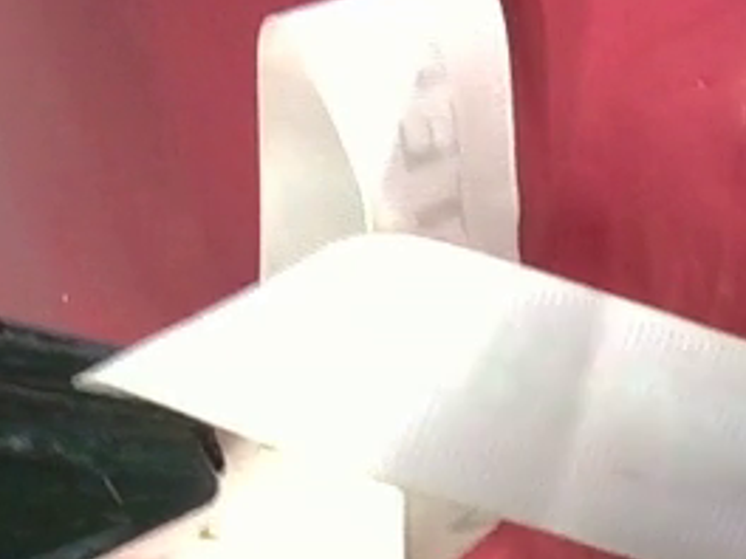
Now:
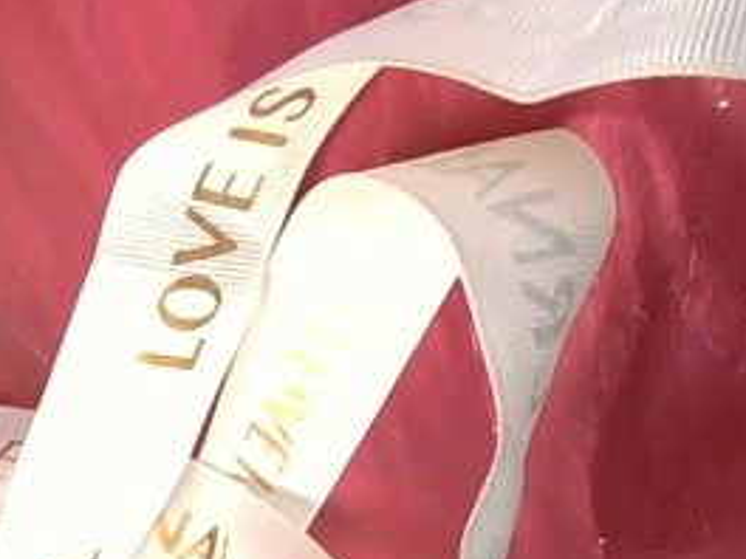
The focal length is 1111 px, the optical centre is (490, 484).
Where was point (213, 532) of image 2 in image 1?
out of view
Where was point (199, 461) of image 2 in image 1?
out of view
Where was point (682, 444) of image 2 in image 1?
out of view
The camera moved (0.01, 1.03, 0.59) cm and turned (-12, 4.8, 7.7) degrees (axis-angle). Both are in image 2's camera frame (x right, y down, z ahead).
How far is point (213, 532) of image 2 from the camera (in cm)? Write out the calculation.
Same point in image 1: out of view, so can't triangulate
Depth ~ 19.5 cm
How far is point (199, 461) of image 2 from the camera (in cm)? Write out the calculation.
Same point in image 1: out of view, so can't triangulate
Depth ~ 19.3 cm
